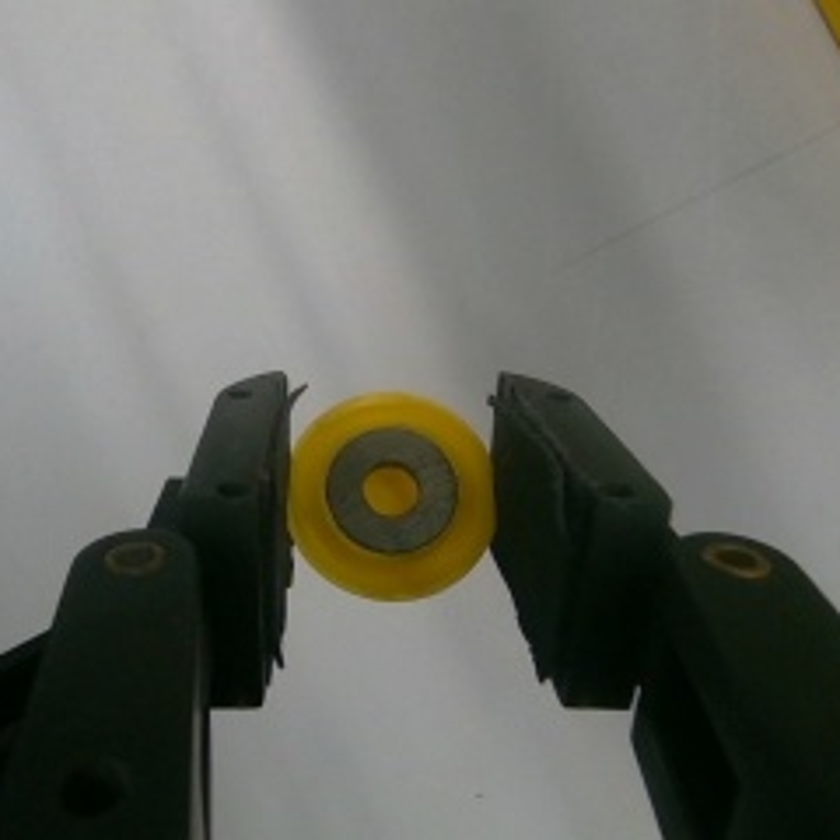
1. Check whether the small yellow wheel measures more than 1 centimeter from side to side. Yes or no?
yes
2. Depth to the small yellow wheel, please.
around 8.8 centimeters
